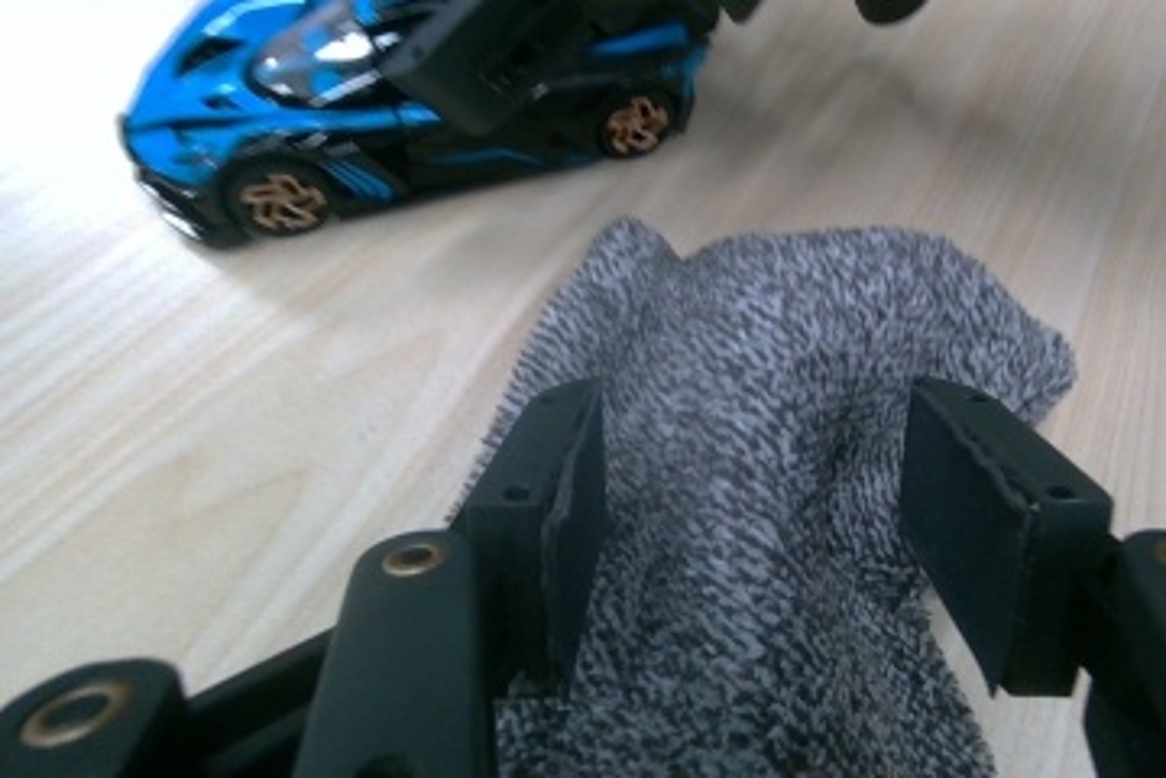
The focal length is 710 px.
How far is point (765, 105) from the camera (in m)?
0.218
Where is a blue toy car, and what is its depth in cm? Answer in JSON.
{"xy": [322, 108], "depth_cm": 16.5}
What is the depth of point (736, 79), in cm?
22.3
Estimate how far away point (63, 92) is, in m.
0.194
